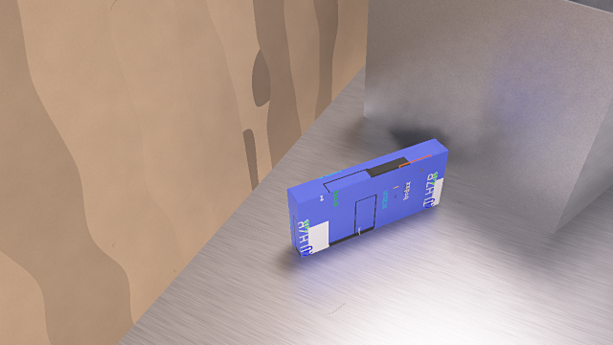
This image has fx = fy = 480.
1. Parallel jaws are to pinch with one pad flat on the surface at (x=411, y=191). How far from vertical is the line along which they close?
90°
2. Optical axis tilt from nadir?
50°
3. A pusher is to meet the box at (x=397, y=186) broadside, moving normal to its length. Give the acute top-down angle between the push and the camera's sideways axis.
67°
